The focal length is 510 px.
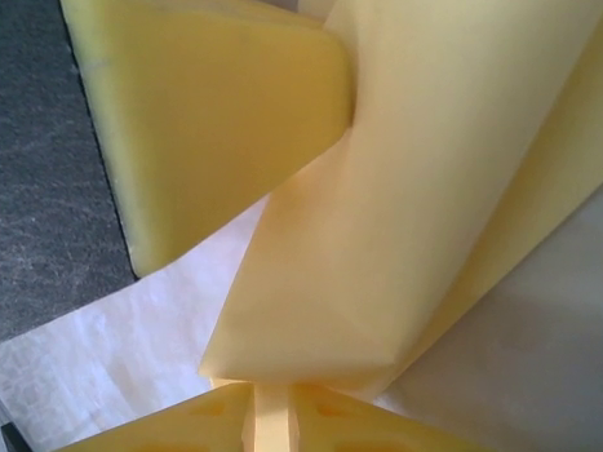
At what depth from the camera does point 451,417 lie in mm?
87

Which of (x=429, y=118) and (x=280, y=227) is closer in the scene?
(x=429, y=118)

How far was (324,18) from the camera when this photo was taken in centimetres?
8.1

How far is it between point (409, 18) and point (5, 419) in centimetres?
57.1

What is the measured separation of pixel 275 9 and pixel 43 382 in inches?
12.21

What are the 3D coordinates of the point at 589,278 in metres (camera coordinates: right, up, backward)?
(0.036, -0.007, -0.066)

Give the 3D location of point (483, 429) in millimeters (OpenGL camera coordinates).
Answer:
(29, -32, -83)

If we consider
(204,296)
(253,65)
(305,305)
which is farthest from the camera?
(204,296)

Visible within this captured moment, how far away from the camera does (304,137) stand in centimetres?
7.4

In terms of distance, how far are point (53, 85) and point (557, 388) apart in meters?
0.074

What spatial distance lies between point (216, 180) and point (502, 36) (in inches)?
1.56

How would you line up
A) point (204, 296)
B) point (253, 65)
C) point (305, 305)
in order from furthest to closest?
point (204, 296) → point (305, 305) → point (253, 65)

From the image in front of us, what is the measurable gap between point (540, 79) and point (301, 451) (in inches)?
2.17

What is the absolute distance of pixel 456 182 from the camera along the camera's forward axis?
7.0 centimetres

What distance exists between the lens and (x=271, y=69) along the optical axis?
2.58 inches

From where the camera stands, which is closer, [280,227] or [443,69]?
[443,69]

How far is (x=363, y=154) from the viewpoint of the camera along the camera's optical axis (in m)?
0.080

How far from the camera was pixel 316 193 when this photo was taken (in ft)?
0.293

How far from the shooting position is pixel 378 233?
0.080 meters

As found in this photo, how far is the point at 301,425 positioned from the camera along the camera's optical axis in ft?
0.242

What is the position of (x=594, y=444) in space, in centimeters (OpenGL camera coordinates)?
(4.0, -3.0, -7.1)

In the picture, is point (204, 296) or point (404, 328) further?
point (204, 296)
